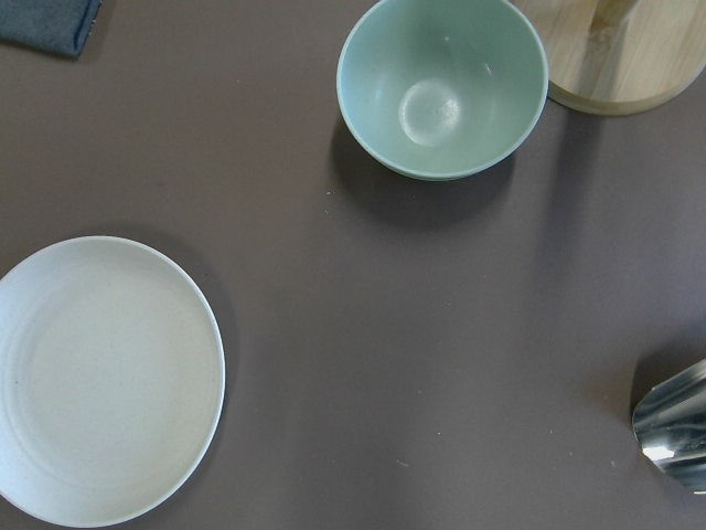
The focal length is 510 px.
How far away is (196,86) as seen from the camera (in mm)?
406

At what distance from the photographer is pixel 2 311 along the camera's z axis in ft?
1.235

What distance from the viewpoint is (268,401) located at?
36.7 cm

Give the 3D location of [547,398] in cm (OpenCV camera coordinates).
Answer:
(13.2, 9.2, 34.9)

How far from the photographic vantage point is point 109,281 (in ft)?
1.270

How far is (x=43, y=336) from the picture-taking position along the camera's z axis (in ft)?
1.268

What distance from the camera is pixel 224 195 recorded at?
0.392 meters

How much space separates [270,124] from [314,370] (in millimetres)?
191

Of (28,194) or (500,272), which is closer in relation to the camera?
(500,272)

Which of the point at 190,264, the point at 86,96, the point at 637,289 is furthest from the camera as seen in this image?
the point at 86,96

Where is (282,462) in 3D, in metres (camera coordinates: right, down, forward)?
(-0.050, 0.140, 0.360)

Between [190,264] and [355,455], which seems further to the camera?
[190,264]

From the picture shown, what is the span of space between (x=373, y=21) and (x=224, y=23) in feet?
0.456

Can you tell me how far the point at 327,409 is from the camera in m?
0.362

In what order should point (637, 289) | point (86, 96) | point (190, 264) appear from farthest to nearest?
1. point (86, 96)
2. point (190, 264)
3. point (637, 289)

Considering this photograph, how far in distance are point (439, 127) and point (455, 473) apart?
0.801ft

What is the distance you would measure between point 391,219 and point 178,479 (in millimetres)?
236

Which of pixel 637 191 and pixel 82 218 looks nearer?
pixel 637 191

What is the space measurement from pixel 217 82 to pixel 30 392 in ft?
0.908

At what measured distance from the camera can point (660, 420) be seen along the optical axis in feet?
1.070

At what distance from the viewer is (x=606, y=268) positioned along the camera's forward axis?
0.357m

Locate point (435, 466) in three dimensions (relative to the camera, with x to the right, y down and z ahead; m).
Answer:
(0.055, 0.139, 0.350)

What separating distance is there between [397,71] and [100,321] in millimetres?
290
